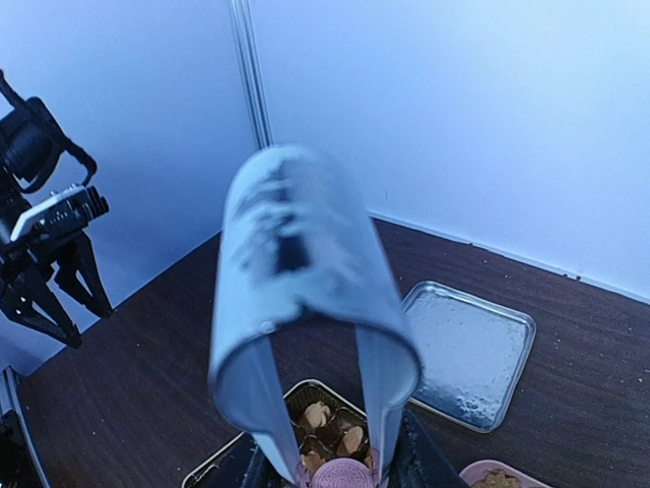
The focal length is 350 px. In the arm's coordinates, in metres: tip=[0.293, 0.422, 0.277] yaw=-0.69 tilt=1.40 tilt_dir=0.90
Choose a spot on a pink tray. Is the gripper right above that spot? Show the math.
Pink tray: at (474, 473)
Spot straight below the gripper: below the image
Offset right in the image ≈ 0.109 m
Offset up in the image ≈ 0.049 m
Image right, in the arm's axes = (cos(yaw), sin(yaw)) = (cos(-0.69), sin(-0.69)) = (0.771, -0.637)
Image up, in the arm's axes = (-sin(yaw), cos(yaw)) = (0.637, 0.771)
Move = offset right · image right + offset up · image up = 0.109 · (0.771, -0.637) + 0.049 · (0.637, 0.771) = (0.115, -0.032) m
Goal = tip + move = (0.293, 0.422) + (0.115, -0.032) = (0.408, 0.390) m
Length of the move = √(0.115² + (-0.032)²) = 0.119 m
Lined up (within 0.02 m)? 0.119 ≥ 0.02, so no
